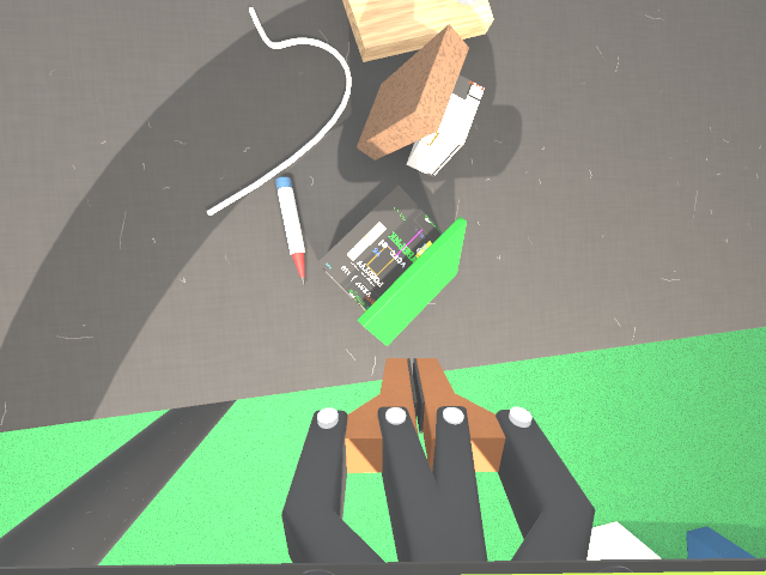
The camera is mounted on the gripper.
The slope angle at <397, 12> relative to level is 0 deg.
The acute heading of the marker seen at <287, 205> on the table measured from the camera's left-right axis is 79 deg.
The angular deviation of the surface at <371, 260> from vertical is 90 deg.
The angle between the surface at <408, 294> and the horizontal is 63 deg.
